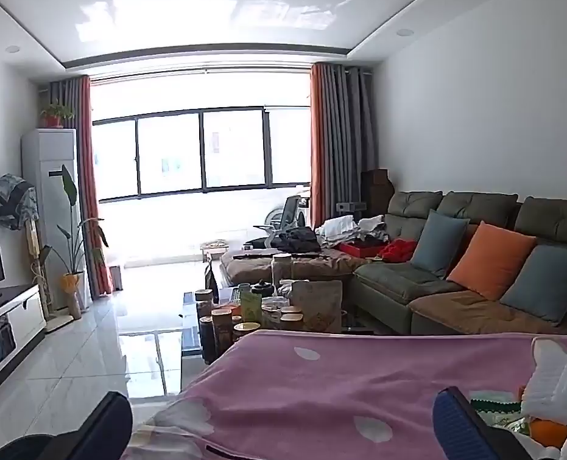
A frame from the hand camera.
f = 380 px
Depth of pixel (327, 338) from the viewer? (in cm) Answer in a sentence.
I'd say 47 centimeters.
Is pixel (550, 284) at less than 230 centimeters from the camera? Write 1 for yes and 0 for no.
1
Find the distance between pixel (327, 338) and pixel (469, 199). (in cm) Tell me briefly.
approx 218 centimeters
Report the depth value at pixel (105, 2). (in cm) Tell me briefly.
207 centimeters.
Range to pixel (469, 199)? (in cm) Answer in a sentence.
It's 227 centimeters away.
Compute the depth of pixel (427, 353) in camera coordinates. (in cm) Tell me briefly.
Somewhere near 40 centimeters.
